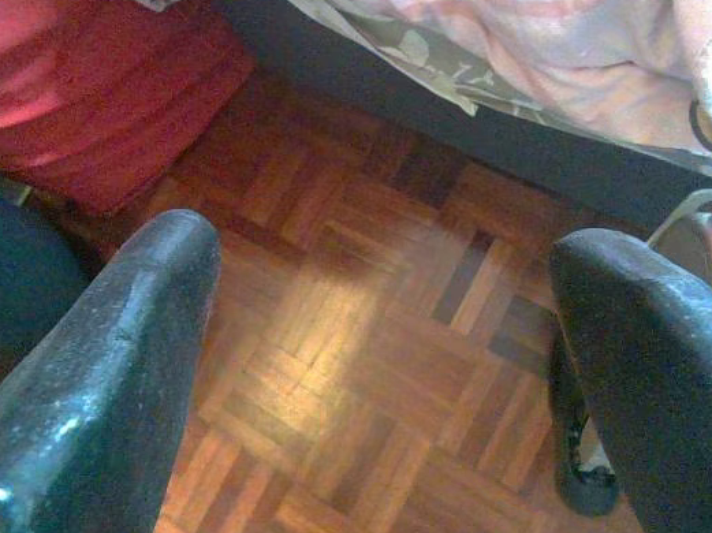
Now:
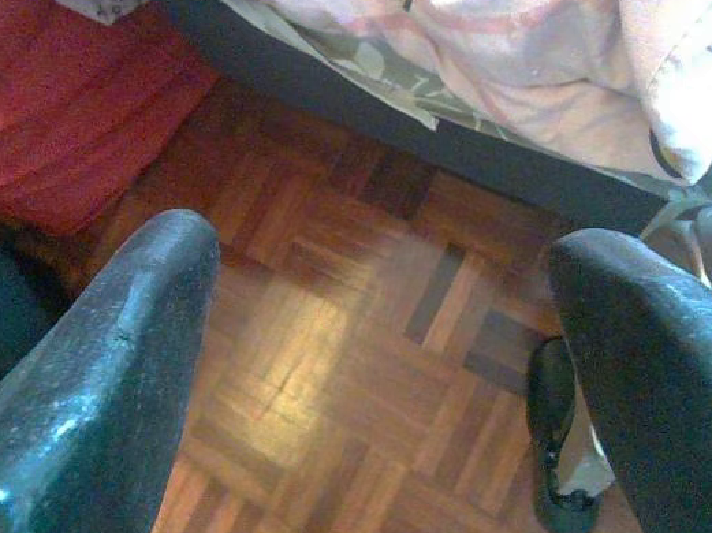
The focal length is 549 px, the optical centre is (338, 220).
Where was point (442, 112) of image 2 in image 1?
[481, 99]
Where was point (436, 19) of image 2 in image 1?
[493, 3]
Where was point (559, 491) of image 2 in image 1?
[581, 468]
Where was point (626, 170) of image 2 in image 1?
[663, 147]
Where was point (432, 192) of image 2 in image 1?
[461, 180]
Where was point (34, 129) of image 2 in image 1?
[87, 108]
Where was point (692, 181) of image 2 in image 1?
out of view
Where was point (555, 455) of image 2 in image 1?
[578, 434]
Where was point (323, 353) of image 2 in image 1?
[352, 333]
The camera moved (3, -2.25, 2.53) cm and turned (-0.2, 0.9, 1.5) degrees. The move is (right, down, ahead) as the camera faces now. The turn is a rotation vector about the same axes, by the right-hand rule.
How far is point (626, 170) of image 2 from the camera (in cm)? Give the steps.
In image 1: (663, 147)
Lens distortion: small
Without the rotation = (663, 147) rotated by (0.2, -0.9, -1.5) degrees = (650, 137)
Parallax in y = 137 - 170 = -33 px
Pixels from centre = 137 - 220 = -83 px
Depth = (focal length * move down - pixels from centre * move ahead) / parallax = (549 * (-2.25) - (-83) * 2.53) / (-33) = (-1235.25 - (-209.99)) / (-33) = -1025.26 / (-33) = 31.1 cm
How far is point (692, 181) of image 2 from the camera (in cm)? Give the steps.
In image 1: out of view, so can't triangulate
Depth: about 26.8 cm
